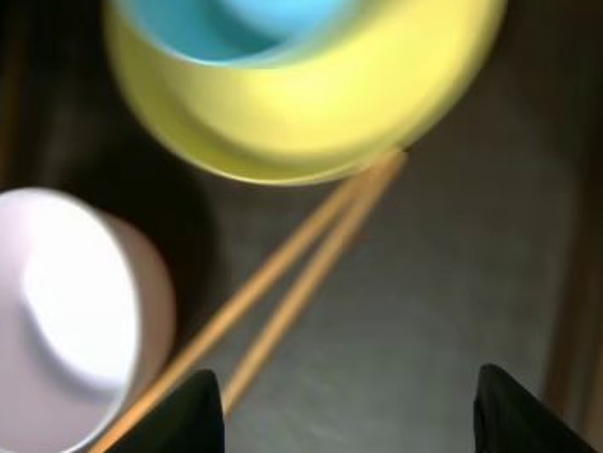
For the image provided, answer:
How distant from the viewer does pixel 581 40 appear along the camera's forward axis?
220 mm

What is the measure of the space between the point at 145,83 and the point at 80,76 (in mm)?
55

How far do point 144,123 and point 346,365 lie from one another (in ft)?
0.52

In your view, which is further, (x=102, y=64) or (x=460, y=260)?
(x=102, y=64)

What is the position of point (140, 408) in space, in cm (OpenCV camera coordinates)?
(-8.0, 9.2, 28.9)

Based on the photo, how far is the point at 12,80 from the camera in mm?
324

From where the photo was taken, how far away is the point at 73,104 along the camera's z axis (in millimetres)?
309

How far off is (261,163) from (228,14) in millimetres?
77

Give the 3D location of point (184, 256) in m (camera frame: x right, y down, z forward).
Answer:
(-0.058, 0.015, 0.284)

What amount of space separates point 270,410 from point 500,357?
0.11 meters

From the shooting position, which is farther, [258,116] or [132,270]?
[258,116]

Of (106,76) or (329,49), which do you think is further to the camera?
(106,76)

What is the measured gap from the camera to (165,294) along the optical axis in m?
0.27

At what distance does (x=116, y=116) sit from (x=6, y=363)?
0.449ft

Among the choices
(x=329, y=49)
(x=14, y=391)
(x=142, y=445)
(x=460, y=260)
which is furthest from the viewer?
(x=14, y=391)

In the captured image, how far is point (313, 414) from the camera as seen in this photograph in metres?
0.26

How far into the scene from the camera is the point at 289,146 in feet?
0.86

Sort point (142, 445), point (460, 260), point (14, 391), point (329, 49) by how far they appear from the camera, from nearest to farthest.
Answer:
point (142, 445), point (460, 260), point (329, 49), point (14, 391)

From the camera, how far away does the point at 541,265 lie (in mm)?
224

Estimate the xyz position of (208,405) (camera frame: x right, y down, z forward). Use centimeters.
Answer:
(-1.4, 2.7, 8.7)

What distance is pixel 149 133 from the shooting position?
0.958ft

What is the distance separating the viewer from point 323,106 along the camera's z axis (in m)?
0.26
